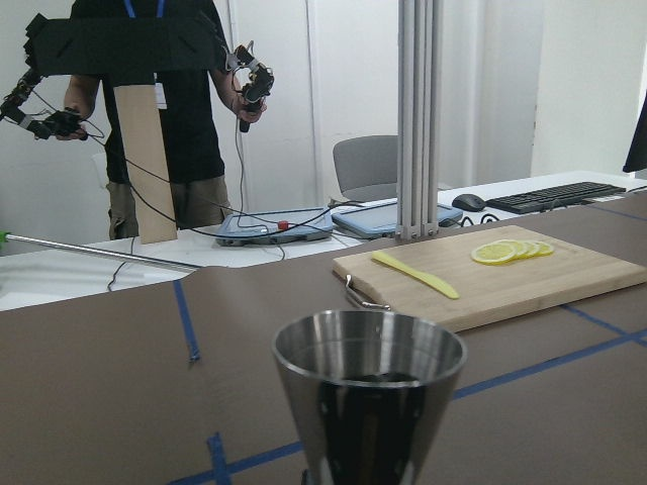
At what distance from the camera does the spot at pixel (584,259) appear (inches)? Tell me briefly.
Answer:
The camera is separated from the spot at pixel (584,259) by 24.3 in.
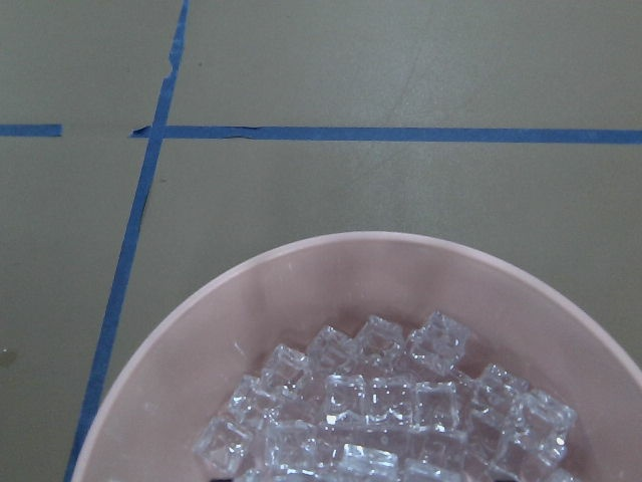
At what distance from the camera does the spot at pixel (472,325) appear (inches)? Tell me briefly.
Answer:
The camera is separated from the spot at pixel (472,325) by 8.0 in.
